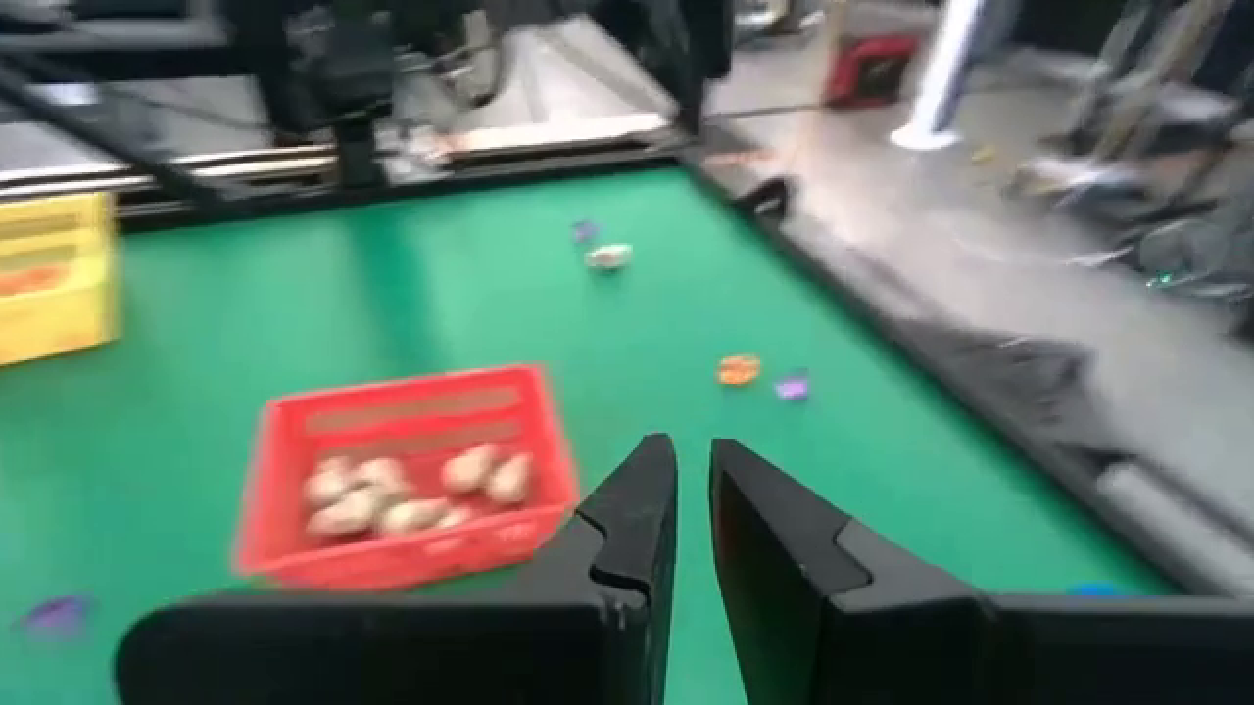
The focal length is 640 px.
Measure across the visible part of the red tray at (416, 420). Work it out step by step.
Physical size ≈ 15.8 cm
Edge pixels: (243, 505), (571, 461)
Size in pixels = √((571 - 243)² + (505 - 461)²) = 331 px
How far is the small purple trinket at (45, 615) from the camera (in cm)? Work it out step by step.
Physical size ≈ 2.8 cm
Edge pixels: (24, 615), (85, 615)
Size in pixels = 85 - 24 = 61 px
Depth = focal length × physical size / size in pixels = 640 × 2.8 / 61 = 29.4 cm
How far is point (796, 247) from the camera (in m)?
0.622
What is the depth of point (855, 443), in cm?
44.2
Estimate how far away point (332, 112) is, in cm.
60.6
